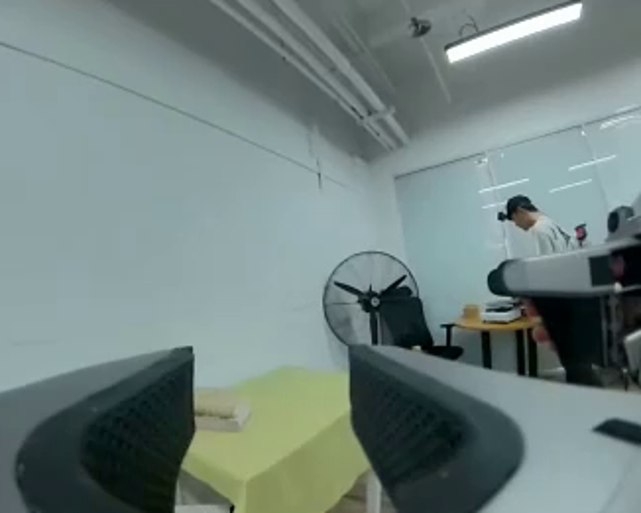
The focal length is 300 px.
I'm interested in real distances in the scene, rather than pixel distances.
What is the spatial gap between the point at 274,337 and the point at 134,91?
1.575 m

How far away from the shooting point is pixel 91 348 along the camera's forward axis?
909mm

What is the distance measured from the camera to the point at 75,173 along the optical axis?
887 mm

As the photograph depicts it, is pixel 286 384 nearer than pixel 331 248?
Yes

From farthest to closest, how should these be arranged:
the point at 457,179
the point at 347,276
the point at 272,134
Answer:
the point at 457,179 > the point at 347,276 > the point at 272,134

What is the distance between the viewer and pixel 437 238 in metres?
3.355

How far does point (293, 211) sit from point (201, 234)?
2.884 ft

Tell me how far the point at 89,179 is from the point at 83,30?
768 mm

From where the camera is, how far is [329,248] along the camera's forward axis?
251.3cm

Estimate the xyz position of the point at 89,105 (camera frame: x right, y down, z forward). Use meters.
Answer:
(-0.982, -0.618, 0.921)

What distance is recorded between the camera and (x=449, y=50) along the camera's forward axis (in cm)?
201.9

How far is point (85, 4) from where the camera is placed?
833 millimetres

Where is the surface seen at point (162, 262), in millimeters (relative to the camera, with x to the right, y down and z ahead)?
(-698, 45, 1213)

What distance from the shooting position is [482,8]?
7.348 feet

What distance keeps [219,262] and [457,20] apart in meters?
3.282

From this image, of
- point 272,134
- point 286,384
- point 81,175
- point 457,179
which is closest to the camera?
point 81,175

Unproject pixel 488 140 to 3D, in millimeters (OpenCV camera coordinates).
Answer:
(1919, -1215, 2985)

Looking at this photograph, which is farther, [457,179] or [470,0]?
[457,179]

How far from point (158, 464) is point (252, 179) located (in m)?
1.847

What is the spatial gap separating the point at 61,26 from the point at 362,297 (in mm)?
2568

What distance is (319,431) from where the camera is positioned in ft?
3.063

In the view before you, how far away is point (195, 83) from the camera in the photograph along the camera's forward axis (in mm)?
1454

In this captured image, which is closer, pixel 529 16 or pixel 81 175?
pixel 81 175
